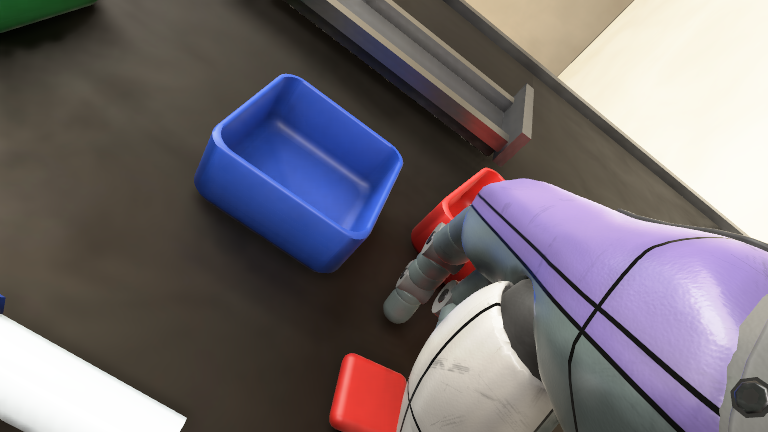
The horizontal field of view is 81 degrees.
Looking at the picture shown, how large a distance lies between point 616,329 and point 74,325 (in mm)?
153

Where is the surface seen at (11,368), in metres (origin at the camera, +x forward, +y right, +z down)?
(0.112, -0.092, 0.038)

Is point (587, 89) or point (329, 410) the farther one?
point (587, 89)

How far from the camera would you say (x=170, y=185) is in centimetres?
18.9

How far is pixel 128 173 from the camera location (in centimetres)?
18.2

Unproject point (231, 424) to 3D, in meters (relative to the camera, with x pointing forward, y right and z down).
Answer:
(0.149, -0.050, 0.069)

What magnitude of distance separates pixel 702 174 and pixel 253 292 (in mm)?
1139

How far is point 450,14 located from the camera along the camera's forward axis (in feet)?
1.737

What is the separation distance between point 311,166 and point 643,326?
19.8cm

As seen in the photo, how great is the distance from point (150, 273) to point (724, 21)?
1684mm

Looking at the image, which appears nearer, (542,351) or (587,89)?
(542,351)

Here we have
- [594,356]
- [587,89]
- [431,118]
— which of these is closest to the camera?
[594,356]

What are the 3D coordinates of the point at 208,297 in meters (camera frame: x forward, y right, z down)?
(0.170, -0.066, 0.031)

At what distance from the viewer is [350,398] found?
0.168 meters

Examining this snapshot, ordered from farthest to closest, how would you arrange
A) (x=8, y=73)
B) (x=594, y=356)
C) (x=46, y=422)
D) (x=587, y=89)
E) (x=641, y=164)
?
(x=587, y=89) → (x=641, y=164) → (x=8, y=73) → (x=46, y=422) → (x=594, y=356)

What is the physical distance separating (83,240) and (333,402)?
0.106m

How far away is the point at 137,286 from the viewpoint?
15.8 centimetres

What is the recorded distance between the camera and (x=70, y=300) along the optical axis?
0.145 m

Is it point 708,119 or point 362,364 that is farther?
point 708,119

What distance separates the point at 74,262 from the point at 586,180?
43.3cm

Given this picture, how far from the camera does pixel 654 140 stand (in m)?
1.253

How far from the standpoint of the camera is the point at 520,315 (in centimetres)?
8.5

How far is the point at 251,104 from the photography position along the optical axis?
0.195 meters
